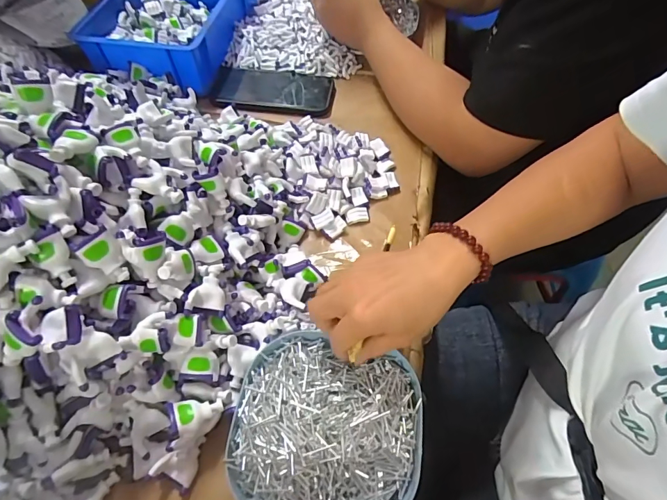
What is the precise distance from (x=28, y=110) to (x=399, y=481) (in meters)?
0.43

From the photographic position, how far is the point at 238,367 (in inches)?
13.86

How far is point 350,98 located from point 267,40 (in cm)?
18.1

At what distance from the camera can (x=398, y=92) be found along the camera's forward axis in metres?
0.56

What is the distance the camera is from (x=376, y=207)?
0.47 meters

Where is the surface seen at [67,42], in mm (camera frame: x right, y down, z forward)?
(-370, -291, 586)

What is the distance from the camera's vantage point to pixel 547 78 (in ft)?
1.33

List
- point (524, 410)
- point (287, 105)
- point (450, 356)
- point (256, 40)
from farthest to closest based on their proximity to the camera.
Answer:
point (256, 40), point (287, 105), point (450, 356), point (524, 410)

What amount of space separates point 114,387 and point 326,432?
0.17 metres

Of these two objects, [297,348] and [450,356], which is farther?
[450,356]

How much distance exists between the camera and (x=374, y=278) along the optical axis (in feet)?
1.00

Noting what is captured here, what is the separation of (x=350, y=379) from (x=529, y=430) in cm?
16.3

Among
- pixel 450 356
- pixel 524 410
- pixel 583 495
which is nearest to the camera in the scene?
pixel 583 495

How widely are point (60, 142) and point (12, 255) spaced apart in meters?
0.11

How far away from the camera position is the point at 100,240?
30.3 cm

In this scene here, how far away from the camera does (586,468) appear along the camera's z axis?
283 millimetres

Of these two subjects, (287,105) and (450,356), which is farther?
(287,105)

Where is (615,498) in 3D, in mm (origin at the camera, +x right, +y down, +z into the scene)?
(165, 145, 236)

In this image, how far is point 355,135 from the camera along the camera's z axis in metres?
0.52

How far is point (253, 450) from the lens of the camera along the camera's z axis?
0.994 feet

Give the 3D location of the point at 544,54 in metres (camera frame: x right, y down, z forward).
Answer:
(0.203, -0.188, 0.391)

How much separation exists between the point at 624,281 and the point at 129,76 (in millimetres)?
630

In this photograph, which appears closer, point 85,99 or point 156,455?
point 156,455
